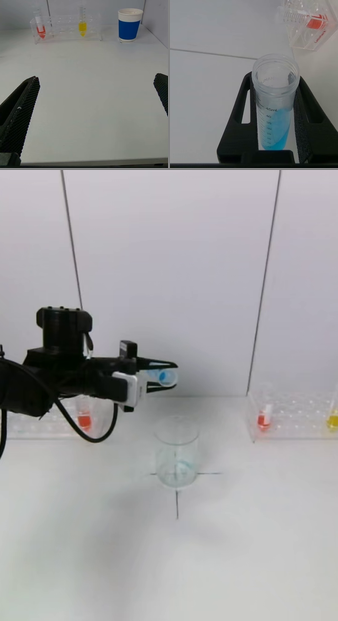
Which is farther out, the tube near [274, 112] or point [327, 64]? point [327, 64]
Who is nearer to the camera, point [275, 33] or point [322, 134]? point [322, 134]
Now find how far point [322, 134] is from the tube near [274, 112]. approximately 4.7 centimeters
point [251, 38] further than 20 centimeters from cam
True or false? true
